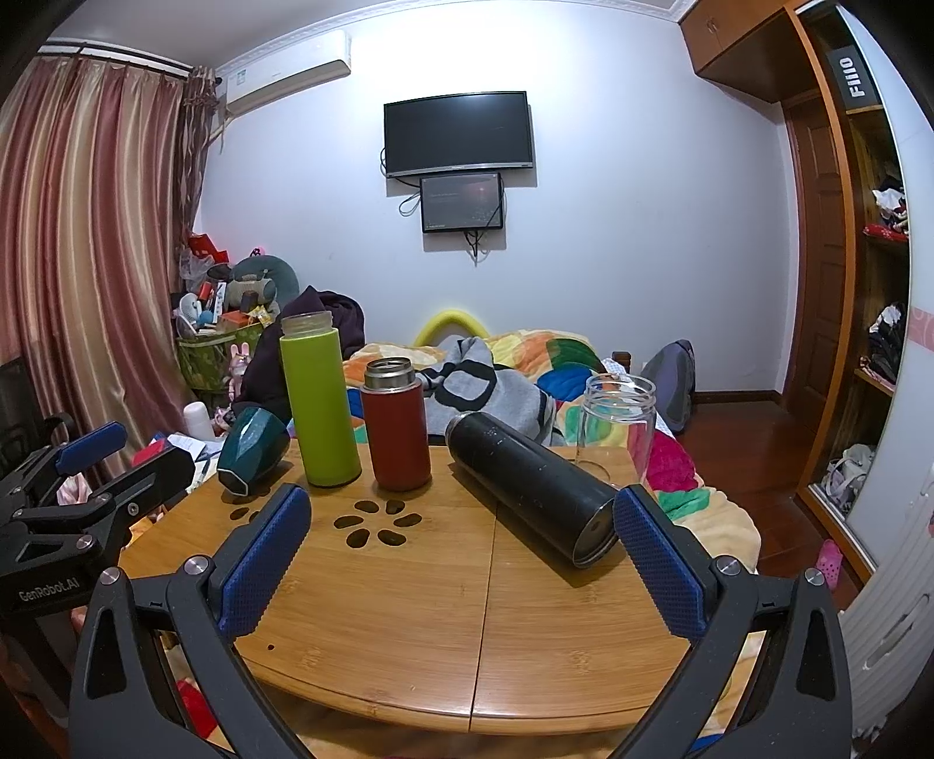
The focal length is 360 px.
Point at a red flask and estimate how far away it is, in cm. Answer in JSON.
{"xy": [390, 393], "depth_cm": 32.1}
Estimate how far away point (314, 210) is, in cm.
174.7
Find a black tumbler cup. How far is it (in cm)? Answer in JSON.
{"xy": [562, 501], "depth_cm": 24.2}
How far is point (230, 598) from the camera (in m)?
0.057
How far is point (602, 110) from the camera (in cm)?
136.7
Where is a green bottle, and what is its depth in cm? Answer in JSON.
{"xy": [309, 344], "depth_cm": 32.0}
